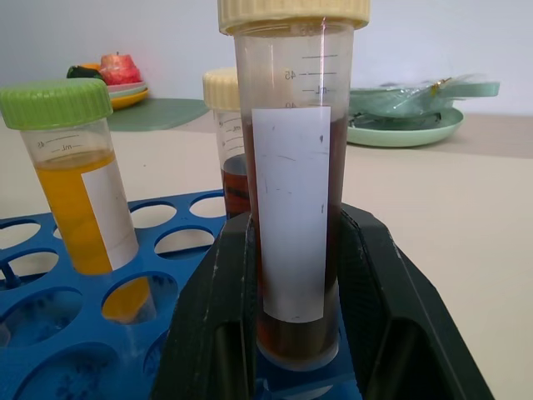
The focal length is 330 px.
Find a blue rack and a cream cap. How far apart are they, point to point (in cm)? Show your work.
Blue rack: at (62, 352), depth ~ 10.2 cm
Cream cap: at (236, 12), depth ~ 6.4 cm
Gap across the image ~ 10.2 cm
Depth gap = 10.2 - 6.4 = 3.8 cm
Total distance = sqrt(gap across the image**2 + depth gap**2) = sqrt(10.2**2 + 3.8**2) = 10.9 cm
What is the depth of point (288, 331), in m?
0.090
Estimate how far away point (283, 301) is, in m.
0.086
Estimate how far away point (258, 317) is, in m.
0.094
